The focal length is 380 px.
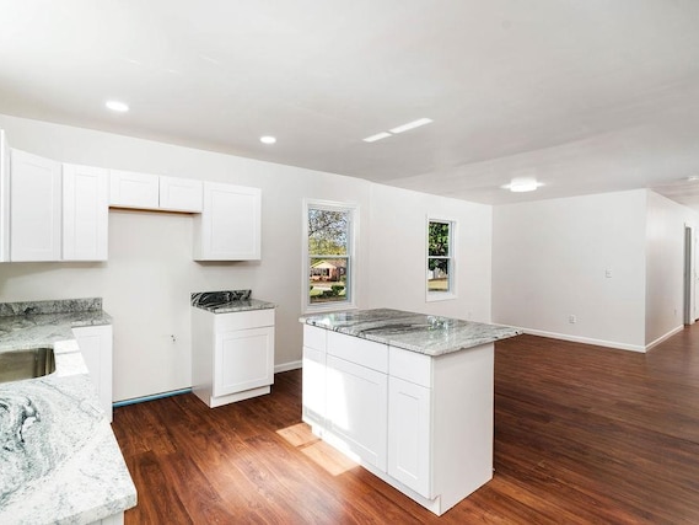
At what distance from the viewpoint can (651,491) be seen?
2.29 metres

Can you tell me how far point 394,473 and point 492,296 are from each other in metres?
6.00

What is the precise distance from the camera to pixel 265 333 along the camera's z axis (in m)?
3.69

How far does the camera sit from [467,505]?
2.15 m

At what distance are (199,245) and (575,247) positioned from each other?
19.2 feet

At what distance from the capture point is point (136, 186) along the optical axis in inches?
127

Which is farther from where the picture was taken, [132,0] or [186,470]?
[186,470]

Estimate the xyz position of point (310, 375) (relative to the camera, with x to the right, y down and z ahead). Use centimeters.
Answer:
(-30, 87, 292)

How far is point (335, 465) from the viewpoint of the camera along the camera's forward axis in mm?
2525

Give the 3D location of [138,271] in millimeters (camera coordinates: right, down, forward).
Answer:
(-1980, 80, 3530)

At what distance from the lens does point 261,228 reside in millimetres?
4109

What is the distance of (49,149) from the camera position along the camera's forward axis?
3.09 m

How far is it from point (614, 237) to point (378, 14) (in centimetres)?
581

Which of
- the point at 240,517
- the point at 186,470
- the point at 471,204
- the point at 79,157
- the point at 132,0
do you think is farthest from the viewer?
the point at 471,204

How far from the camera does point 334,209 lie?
504cm

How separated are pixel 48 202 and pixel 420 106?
280cm

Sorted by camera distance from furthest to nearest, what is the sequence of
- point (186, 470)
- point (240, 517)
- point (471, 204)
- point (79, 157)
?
point (471, 204), point (79, 157), point (186, 470), point (240, 517)

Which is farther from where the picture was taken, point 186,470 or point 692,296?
point 692,296

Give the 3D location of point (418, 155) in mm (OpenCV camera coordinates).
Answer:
(715, -1112, 3948)

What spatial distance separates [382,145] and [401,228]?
2.37 metres

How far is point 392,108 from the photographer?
2.73 m

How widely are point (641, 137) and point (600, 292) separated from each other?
3.48 metres

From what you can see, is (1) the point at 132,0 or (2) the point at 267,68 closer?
(1) the point at 132,0
